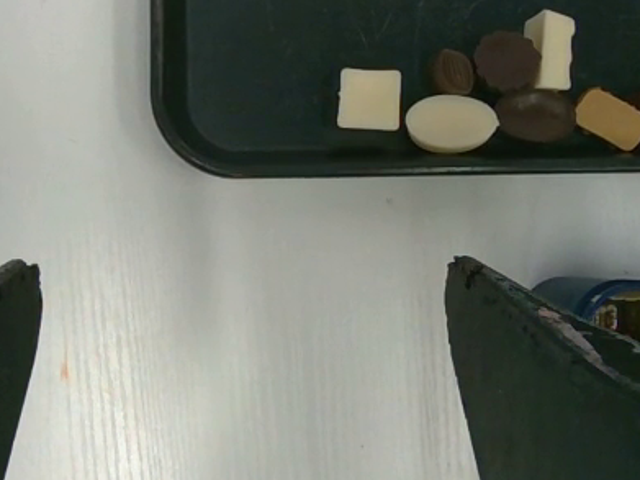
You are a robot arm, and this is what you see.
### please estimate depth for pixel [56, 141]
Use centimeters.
31.8 cm

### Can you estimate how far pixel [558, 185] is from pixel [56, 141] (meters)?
0.237 m

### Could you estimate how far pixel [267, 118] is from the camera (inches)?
12.9 in

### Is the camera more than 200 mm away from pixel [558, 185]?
yes

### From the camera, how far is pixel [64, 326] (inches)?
12.4 in

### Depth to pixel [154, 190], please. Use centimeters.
32.2 cm

